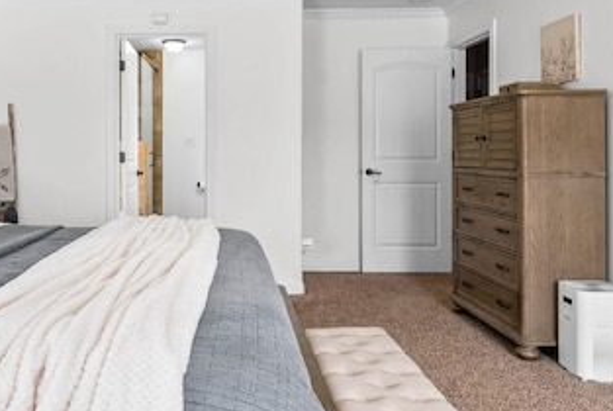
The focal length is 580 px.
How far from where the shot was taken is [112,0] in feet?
14.0

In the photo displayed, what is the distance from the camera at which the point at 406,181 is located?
542cm

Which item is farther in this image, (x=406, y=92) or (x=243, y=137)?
(x=406, y=92)

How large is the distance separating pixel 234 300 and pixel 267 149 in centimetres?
315

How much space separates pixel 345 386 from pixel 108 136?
3233 millimetres

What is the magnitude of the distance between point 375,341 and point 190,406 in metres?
1.36

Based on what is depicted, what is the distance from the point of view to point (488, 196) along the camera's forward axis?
146 inches

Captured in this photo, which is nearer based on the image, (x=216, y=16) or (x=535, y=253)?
(x=535, y=253)

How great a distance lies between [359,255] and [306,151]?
3.49ft

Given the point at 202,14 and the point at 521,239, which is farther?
the point at 202,14

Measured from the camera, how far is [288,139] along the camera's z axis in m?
4.52

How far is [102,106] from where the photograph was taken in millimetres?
4354

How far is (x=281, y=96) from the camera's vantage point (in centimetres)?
449

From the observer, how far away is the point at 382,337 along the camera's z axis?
90.4 inches

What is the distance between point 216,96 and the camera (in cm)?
443

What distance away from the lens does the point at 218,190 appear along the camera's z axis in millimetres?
4512

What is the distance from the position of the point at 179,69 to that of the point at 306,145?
7.15 feet

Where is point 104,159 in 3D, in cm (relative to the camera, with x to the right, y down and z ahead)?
(-160, -36, 438)

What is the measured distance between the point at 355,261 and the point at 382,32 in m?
2.12

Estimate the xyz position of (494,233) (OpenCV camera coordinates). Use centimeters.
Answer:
(109, 15, 366)

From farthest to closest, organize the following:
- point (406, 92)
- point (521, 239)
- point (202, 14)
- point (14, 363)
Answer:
point (406, 92), point (202, 14), point (521, 239), point (14, 363)

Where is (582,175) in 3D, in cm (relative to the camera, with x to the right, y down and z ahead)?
(146, -18, 335)

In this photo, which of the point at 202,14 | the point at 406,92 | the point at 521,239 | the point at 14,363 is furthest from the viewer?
the point at 406,92
